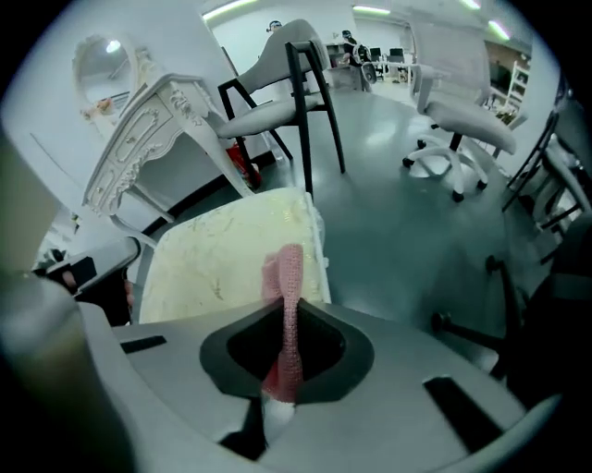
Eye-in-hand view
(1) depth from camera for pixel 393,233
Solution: 20.3in
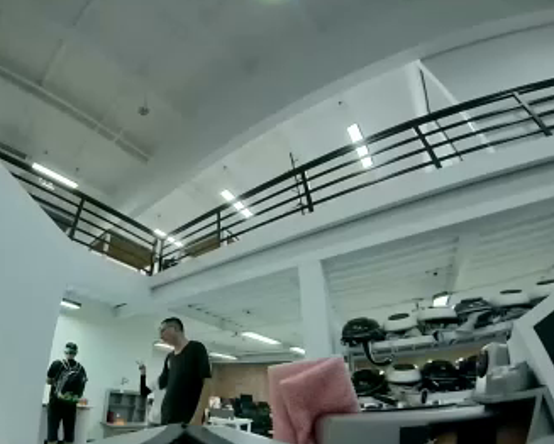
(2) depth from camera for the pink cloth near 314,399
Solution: 5.9in
